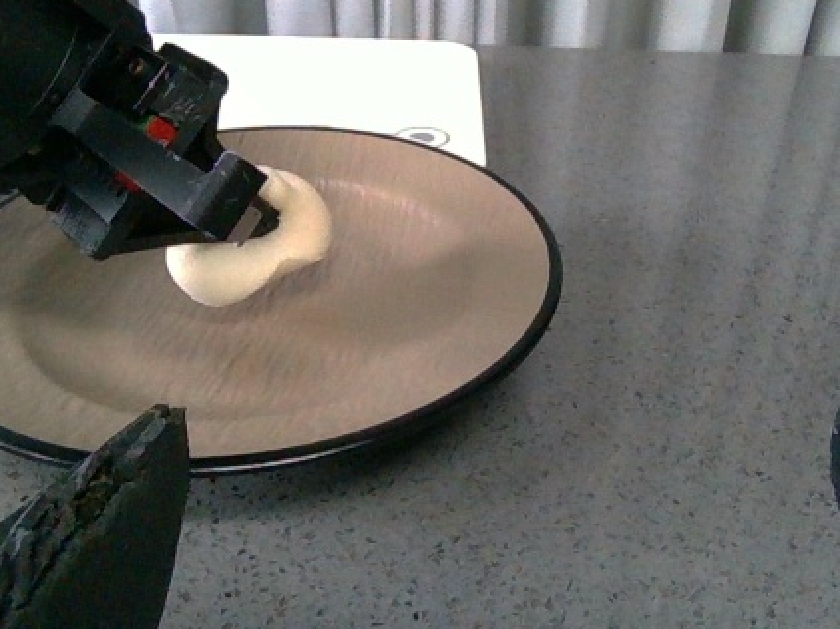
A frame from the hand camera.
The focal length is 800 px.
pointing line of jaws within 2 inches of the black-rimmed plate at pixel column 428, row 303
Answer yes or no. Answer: No.
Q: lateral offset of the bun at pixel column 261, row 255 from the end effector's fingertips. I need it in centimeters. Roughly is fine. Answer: 7 centimeters left.
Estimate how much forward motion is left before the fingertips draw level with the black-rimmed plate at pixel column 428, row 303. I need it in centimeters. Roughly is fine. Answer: 17 centimeters.
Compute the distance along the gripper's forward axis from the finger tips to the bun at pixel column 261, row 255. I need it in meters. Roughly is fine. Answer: 0.17 meters.
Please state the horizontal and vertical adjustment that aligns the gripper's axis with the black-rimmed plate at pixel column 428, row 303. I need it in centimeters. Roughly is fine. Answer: 1 centimeter left and 10 centimeters down.
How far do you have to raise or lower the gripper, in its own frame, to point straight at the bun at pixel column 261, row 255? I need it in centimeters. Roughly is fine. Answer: It's 7 centimeters down in the gripper's frame.
